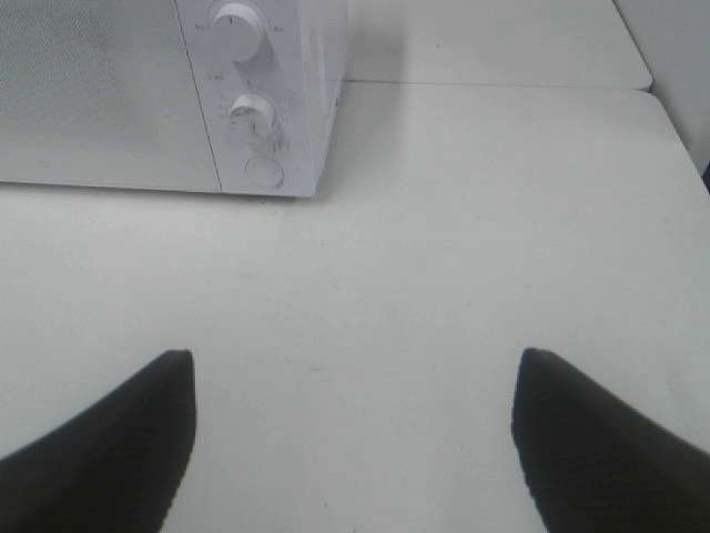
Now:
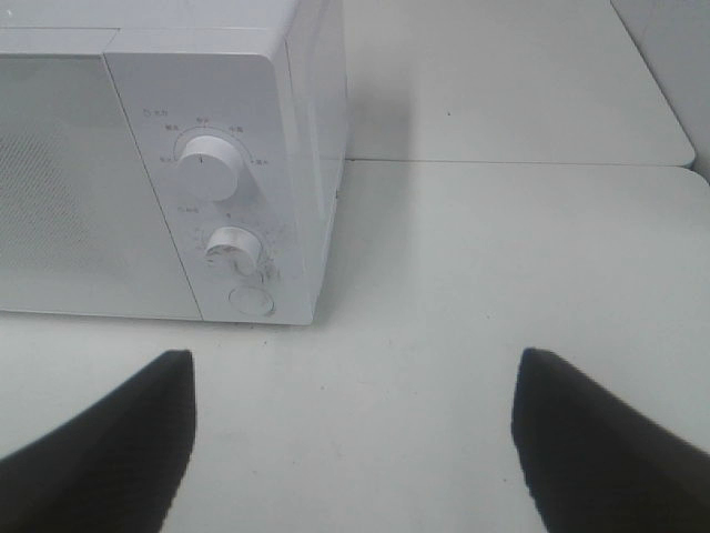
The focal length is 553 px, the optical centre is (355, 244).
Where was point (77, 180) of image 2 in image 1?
[125, 48]
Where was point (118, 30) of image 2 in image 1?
out of view
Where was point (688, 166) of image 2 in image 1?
[646, 89]
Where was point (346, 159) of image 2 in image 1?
[345, 79]
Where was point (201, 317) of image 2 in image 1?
[220, 189]
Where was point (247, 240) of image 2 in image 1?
[264, 105]
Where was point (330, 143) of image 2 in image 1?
[332, 48]
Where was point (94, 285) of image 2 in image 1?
[131, 156]
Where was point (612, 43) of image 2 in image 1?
out of view
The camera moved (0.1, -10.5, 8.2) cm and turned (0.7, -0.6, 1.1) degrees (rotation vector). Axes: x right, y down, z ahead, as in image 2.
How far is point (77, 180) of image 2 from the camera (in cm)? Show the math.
Same point in image 1: (125, 48)
Lens distortion: small
With the camera's turn undone = (125, 48) rotated by (-0.7, 0.6, -1.1) degrees = (129, 61)
Disparity in y = 61 - 180 = -119 px
Pixels from centre = 61 - 244 = -183 px
Depth = (focal length * move down - pixels from centre * move ahead) / disparity = (553 * (-10.5) - (-183) * 8.2) / (-119) = (-5806.5 - (-1500.6)) / (-119) = -4305.9 / (-119) = 36.2 cm
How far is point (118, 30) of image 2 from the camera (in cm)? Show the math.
Same point in image 1: out of view, so can't triangulate
Depth by eye: about 31.2 cm
